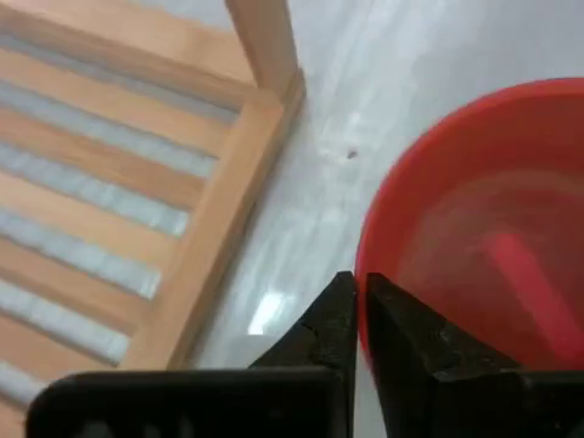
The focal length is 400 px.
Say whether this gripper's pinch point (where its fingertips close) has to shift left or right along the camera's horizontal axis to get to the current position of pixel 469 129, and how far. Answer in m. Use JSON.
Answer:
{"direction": "right", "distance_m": 0.032}

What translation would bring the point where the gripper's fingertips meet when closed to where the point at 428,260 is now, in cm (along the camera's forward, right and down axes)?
(2.3, 2.8, -0.6)

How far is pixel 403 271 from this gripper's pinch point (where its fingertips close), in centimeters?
2.8

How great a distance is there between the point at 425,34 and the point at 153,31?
0.119 meters

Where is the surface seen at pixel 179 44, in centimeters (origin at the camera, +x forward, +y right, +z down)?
(16.0, -4.4, -6.9)

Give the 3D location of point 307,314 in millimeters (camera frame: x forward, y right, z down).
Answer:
(79, 3, 19)

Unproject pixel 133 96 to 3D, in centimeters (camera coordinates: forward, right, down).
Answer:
(18.5, -7.2, -5.6)

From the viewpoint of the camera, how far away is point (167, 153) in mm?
178

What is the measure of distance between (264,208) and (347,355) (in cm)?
10.9

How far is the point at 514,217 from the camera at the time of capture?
0.415 ft

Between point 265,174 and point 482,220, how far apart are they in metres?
0.086

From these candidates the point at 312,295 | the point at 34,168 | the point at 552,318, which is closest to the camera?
the point at 552,318

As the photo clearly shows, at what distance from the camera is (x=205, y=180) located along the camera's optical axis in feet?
0.558

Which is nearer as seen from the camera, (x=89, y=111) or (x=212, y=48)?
(x=212, y=48)

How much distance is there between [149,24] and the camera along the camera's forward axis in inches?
6.42

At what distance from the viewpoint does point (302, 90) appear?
0.174 m

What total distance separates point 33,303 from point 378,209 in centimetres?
14.7

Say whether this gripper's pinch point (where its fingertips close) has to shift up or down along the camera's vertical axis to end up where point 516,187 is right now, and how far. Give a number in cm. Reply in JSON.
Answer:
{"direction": "up", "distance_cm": 3.0}

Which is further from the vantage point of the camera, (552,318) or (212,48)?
(212,48)

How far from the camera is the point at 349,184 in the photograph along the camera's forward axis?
16.5 centimetres

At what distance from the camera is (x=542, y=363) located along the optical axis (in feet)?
0.391

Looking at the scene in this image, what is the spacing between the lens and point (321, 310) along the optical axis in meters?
0.079

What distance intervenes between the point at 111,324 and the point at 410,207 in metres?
0.123

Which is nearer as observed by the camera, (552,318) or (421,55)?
(552,318)

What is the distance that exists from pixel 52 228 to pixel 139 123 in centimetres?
5.8

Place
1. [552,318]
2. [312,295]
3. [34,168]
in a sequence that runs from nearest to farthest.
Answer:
[552,318] < [312,295] < [34,168]

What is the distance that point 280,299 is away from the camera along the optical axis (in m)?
0.157
